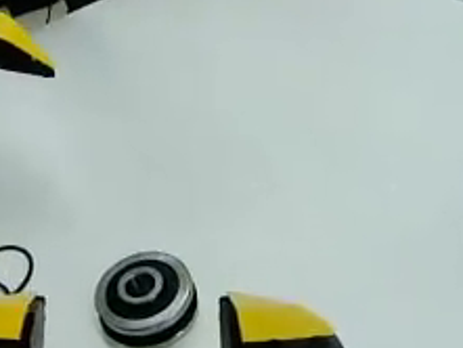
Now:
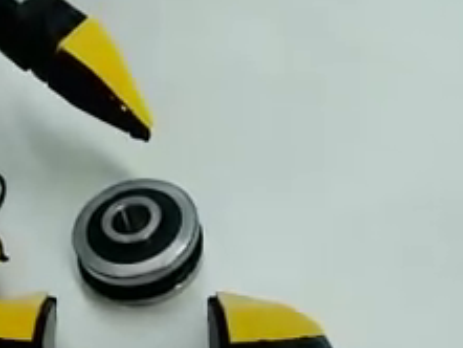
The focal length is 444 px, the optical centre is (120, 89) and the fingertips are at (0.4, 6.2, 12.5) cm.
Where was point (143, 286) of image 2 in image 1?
[152, 335]
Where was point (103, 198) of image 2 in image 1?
[117, 268]
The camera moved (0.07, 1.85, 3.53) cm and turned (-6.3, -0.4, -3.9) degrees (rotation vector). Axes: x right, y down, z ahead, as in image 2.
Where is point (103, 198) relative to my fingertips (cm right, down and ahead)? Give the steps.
Same point in image 1: (117, 268)
Lens distortion: too large to triangulate
Depth ≈ 15.1 cm
Right of the camera = (x - centre x) * depth / focal length = (103 - 120) * 15.1 / 444 = -0.6 cm
Down from the camera = (y - centre y) * depth / focal length = (198 - 89) * 15.1 / 444 = 3.7 cm
Offset = (right, down, depth) - fingertips = (-0.6, 3.7, 15.1) - (0.4, 6.2, 12.5) = (-1.0, -2.5, 2.6) cm
Between the fingers? no
